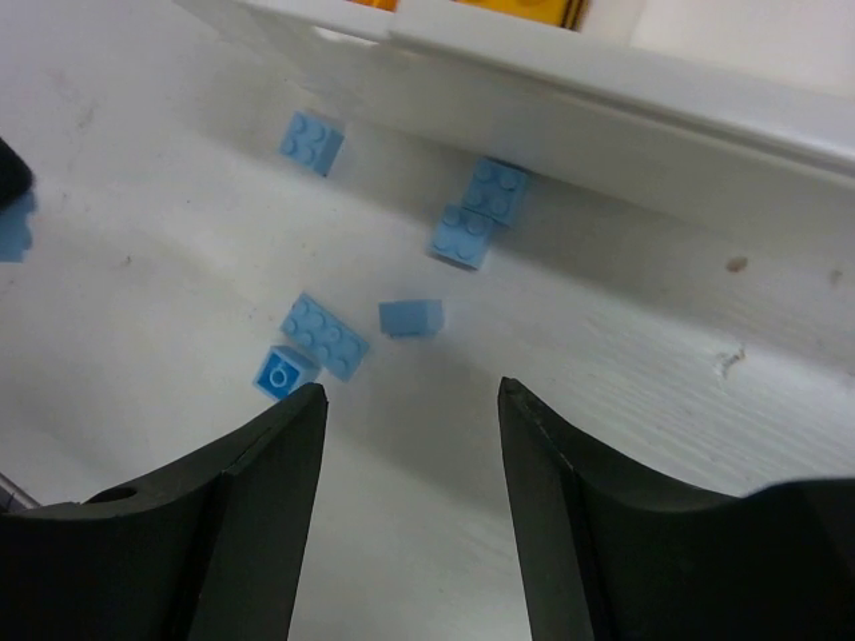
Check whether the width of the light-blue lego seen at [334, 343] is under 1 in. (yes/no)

Yes.

